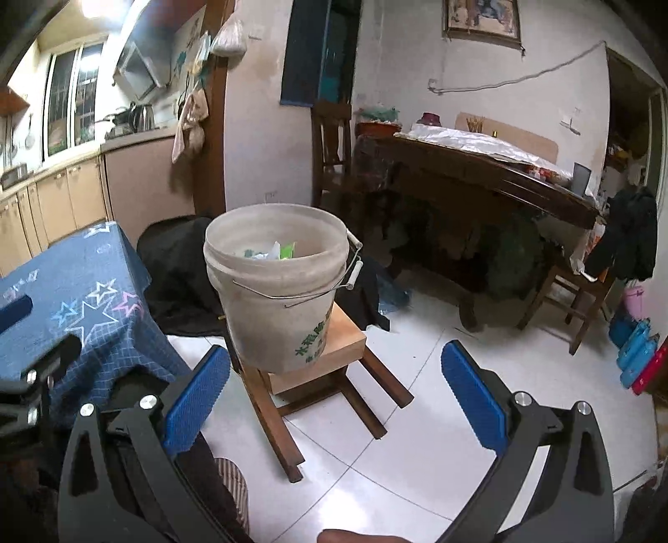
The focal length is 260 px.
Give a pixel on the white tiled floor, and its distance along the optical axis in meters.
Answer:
(418, 439), 0.625 meters

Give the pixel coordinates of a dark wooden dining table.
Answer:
(480, 175)

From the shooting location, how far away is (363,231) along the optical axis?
1486mm

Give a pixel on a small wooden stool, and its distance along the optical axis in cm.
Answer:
(317,376), 54.8 cm

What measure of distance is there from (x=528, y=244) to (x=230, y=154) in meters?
1.59

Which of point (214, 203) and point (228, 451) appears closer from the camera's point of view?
point (228, 451)

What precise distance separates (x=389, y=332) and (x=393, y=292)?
0.635 feet

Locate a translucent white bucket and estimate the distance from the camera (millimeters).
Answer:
(280, 292), 339 millimeters

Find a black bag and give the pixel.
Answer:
(180, 271)

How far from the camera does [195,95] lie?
0.84 m

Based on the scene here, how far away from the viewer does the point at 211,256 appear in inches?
13.73

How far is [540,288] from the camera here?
3.164 feet

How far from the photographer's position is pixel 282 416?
2.201 ft

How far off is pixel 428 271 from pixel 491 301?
19.07 inches

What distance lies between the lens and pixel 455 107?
138.9cm

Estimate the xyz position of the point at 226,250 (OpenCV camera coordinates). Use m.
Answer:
(-0.221, -0.049, 0.478)

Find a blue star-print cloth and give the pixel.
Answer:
(75,317)

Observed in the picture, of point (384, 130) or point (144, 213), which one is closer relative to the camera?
point (144, 213)

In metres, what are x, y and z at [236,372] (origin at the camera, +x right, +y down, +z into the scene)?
(-0.347, 0.335, 0.785)

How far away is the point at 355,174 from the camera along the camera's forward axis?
5.836 ft

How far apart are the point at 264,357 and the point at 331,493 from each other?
433 millimetres

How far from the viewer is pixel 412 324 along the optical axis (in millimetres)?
1081

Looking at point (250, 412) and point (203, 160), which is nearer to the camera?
point (250, 412)
